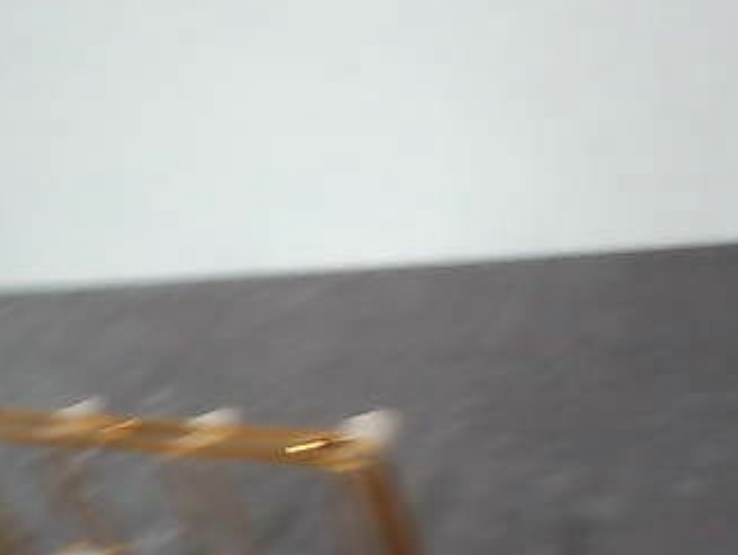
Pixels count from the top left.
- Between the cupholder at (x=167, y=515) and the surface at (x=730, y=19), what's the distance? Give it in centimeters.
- Around 48.6 centimeters.
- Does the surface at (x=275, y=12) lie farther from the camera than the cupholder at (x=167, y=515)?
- Yes.
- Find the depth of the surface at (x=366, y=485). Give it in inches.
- Around 14.2 inches.
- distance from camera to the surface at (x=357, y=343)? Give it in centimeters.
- Around 77.8 centimeters.
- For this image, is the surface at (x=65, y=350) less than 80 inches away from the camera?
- Yes.
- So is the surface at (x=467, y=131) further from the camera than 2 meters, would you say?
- No.
